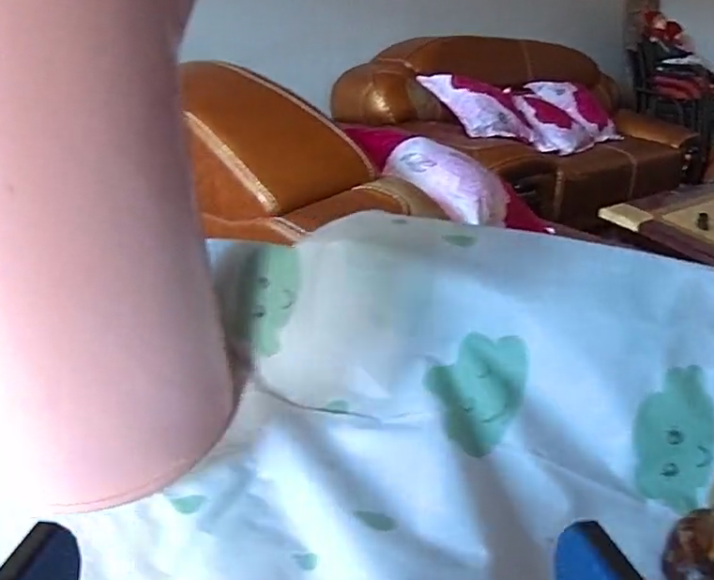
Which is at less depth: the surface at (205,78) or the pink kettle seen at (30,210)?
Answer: pink kettle seen at (30,210)
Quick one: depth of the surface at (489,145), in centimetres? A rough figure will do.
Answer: 205
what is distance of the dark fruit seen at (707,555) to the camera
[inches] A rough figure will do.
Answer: 6
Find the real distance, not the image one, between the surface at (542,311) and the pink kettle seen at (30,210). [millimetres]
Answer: 208
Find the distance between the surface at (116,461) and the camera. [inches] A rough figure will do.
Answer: 8
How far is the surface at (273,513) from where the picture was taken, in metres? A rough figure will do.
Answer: 0.20
